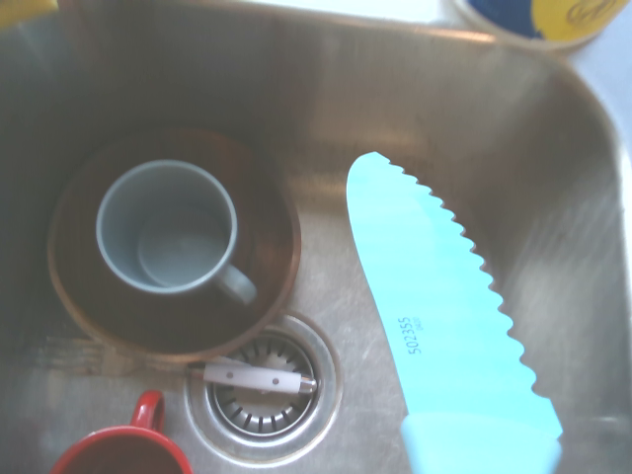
Depth-wise, the spot at pixel [566, 400] or the spot at pixel [240, 254]: which comes first?

Looks like the spot at pixel [566, 400].

Depth-wise, the spot at pixel [232, 150] or the spot at pixel [598, 123]: which comes first?

Looks like the spot at pixel [598, 123].

Depth-wise, the spot at pixel [259, 383] or the spot at pixel [410, 53]: which comes first?

Looks like the spot at pixel [410, 53].

How distant is the spot at pixel [240, 254] from the spot at pixel [598, 123]? No need to be exact.

Estimated: 10 in.

What distance is the spot at pixel [141, 40] from the camera at? No need to be exact.

It's roughly 14 in from the lens.

How far is the spot at pixel [141, 40] located from the spot at pixel [259, 383]? No need to be exact.

The distance is about 10 in.

What's the distance between the spot at pixel [232, 150] and the spot at pixel [410, 53]? No need to be exact.

The distance is about 6 in.

